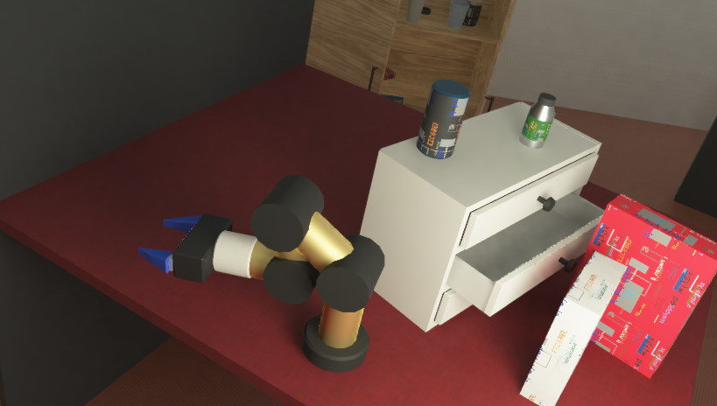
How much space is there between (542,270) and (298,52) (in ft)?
3.698

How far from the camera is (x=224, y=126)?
169.9 cm

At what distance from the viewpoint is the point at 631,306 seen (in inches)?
47.73

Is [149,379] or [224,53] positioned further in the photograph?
[149,379]

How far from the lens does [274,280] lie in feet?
3.541

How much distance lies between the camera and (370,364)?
1138mm

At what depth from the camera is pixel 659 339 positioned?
1197 mm

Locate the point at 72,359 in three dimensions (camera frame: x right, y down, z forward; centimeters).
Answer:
(-70.6, 38.5, 171.2)

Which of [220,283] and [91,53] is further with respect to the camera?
[91,53]

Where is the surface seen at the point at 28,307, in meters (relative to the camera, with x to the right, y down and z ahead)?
(-0.712, 0.226, 1.497)

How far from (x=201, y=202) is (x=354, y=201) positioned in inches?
13.04

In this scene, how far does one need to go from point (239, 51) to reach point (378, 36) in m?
1.026

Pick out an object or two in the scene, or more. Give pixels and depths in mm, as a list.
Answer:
- can (443, 118): 1147 mm
- bottle (538, 122): 1269 mm
- box (572, 330): 1042 mm

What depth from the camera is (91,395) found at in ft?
6.083

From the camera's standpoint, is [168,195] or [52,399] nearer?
[168,195]

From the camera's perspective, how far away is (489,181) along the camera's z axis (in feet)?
3.813

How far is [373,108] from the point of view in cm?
193.6

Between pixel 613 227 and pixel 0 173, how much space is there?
1.103 metres
